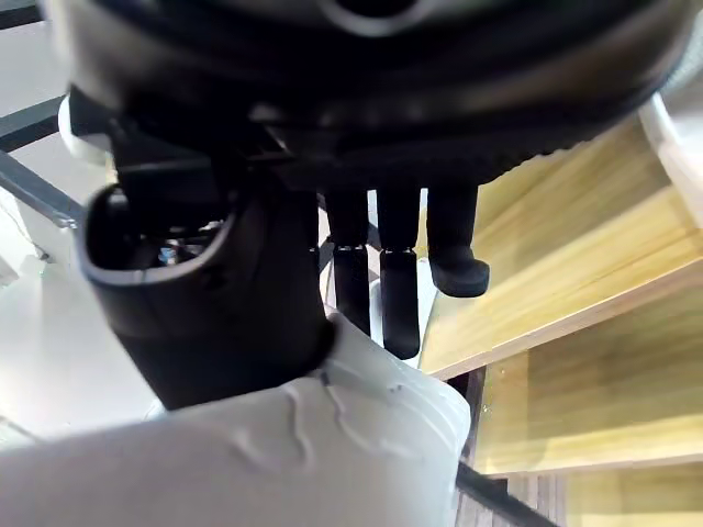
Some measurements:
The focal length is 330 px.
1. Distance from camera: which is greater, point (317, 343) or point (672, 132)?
point (672, 132)
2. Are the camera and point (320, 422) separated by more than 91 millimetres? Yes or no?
no
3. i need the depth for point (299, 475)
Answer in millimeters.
57
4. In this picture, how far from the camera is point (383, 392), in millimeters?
73
